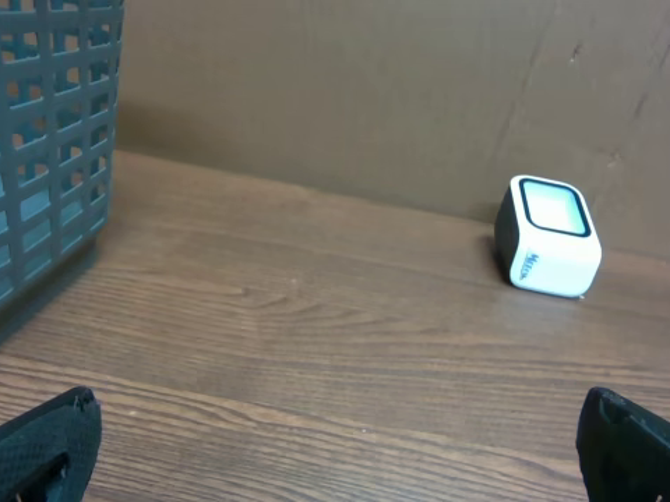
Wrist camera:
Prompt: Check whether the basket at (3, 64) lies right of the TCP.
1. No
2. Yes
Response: 1. No

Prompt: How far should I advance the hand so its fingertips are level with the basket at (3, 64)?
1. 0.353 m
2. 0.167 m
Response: 2. 0.167 m

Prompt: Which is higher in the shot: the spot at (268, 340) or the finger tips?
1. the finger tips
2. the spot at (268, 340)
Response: 2. the spot at (268, 340)

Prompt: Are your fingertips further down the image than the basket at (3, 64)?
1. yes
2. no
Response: 1. yes

